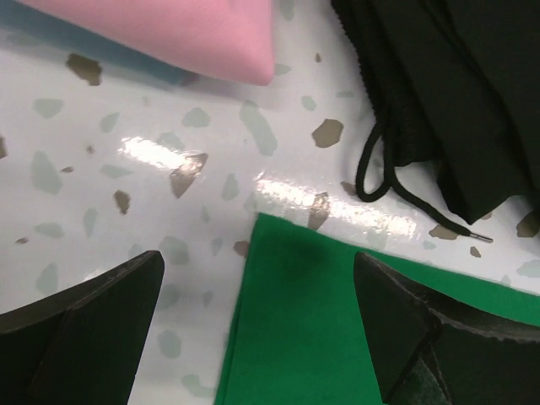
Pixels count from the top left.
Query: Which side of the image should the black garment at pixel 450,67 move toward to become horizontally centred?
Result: left
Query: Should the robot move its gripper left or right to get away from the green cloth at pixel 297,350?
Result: left
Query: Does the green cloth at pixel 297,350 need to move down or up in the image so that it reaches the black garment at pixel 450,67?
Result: up
